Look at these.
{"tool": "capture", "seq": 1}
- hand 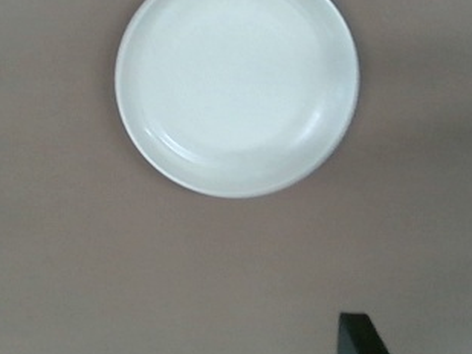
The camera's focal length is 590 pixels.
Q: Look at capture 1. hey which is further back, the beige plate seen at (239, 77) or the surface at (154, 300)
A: It's the surface at (154, 300).
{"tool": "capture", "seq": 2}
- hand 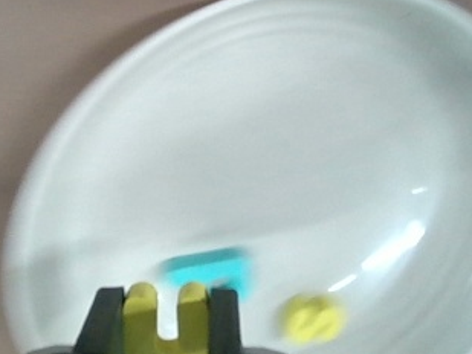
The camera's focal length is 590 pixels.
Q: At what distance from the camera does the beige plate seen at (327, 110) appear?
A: Approximately 213 millimeters.
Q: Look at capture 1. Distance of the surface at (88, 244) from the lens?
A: Close to 546 millimeters.
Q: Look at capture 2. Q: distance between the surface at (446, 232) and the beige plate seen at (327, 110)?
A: 79 millimeters or so.
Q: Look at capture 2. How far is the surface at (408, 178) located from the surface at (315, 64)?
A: That's roughly 64 millimeters.
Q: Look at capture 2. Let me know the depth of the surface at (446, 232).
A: Close to 249 millimeters.
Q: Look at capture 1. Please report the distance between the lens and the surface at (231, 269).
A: Approximately 567 millimeters.
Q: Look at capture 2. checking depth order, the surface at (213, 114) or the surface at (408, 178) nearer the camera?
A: The surface at (213, 114) is nearer the lens.
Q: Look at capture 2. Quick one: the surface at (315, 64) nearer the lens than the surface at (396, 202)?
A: Yes.
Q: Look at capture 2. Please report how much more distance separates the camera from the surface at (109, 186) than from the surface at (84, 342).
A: By about 67 millimeters.
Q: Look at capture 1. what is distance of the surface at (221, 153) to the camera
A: Maybe 518 millimeters.
